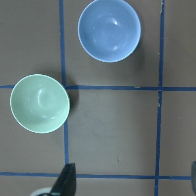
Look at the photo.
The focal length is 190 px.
How far must I push the gripper forward so the fingertips line up with the green bowl at <40, 103>? (Unit: m)

Approximately 0.310 meters

What's the camera's distance to the blue bowl at <109, 30>? (Unit: m)

Approximately 0.445 meters

Given the wrist camera frame, should the end effector be moved up or down to point directly at the blue bowl at <109, 30>?

Up

In this picture, the blue bowl at <109, 30> is left of the gripper or right?

Left

Measure how far the green bowl at <40, 103> sits above or below the gripper's centerline in the wrist view. (Unit: m)

Up 0.011 meters

Need the left-right offset of the green bowl at <40, 103> wrt the fingertips. (Unit: m)

Left 0.206 meters

